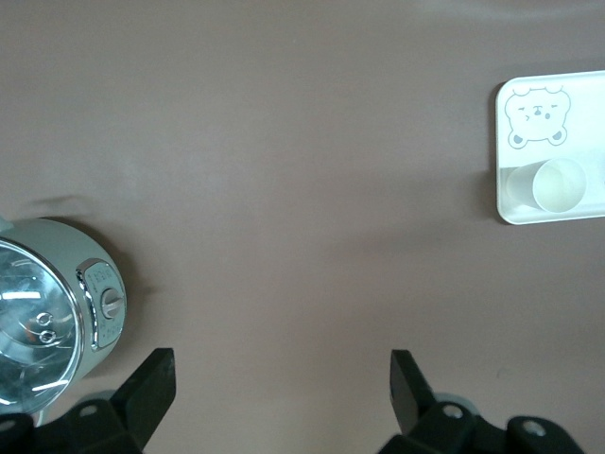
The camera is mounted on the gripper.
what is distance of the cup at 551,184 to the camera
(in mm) The camera is 485 mm from the cup at 551,184.
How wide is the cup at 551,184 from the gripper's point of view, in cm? Somewhere near 6.8 cm.
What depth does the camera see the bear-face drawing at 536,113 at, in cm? The camera is 55.6 cm from the bear-face drawing at 536,113.
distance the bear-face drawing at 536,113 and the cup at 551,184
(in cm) Somewhere around 14.1 cm.
